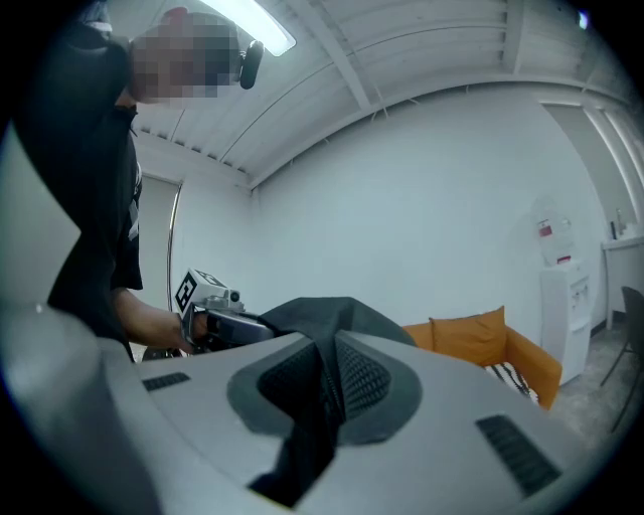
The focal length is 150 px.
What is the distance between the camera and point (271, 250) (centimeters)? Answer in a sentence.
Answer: Point (271, 250) appears at a camera distance of 184 cm.
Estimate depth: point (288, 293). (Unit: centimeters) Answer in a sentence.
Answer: Point (288, 293) has a depth from the camera of 164 cm.
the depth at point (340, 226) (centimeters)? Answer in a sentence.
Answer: Along the camera's viewing axis, point (340, 226) is 140 cm out.
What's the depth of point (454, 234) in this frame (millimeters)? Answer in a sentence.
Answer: Point (454, 234) lies at roughly 927 mm from the camera.
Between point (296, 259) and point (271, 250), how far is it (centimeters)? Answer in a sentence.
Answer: Point (271, 250) and point (296, 259) sit about 44 cm from each other.
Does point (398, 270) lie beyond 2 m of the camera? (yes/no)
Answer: no
